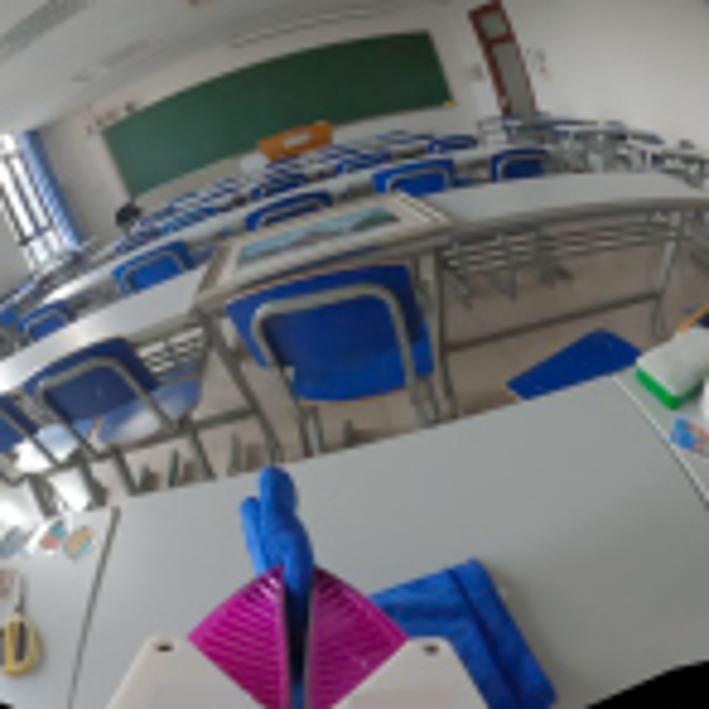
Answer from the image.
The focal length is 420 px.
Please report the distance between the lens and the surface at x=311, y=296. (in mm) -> Depth: 810 mm.
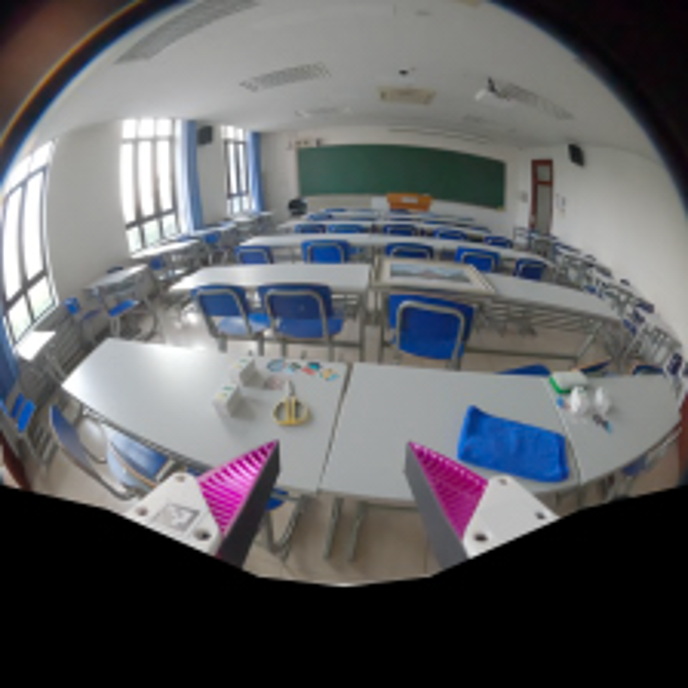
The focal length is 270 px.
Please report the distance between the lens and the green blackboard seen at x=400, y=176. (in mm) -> Depth: 5829 mm.
